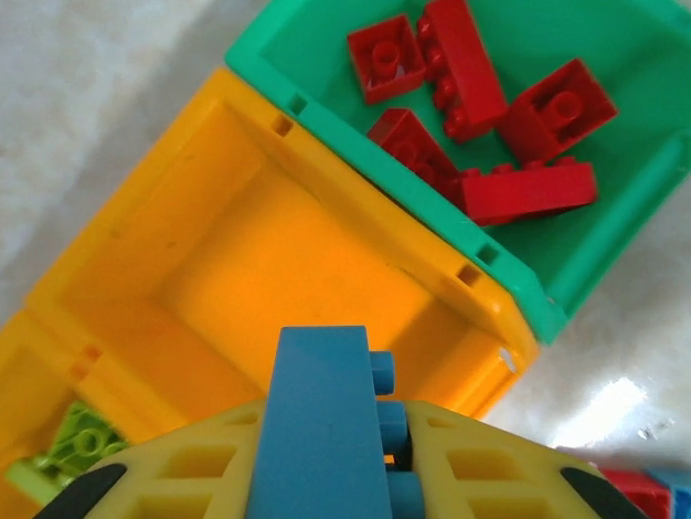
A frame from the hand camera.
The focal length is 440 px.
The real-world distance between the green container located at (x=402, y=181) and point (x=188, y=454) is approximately 11.7 centimetres.
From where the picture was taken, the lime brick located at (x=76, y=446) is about 20.7 centimetres away.
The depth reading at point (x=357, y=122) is 23.7 centimetres.
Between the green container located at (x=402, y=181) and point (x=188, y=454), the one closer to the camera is point (x=188, y=454).
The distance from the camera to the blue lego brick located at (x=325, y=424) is 6.8 centimetres.
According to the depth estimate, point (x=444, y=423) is 7.9 centimetres from the camera.
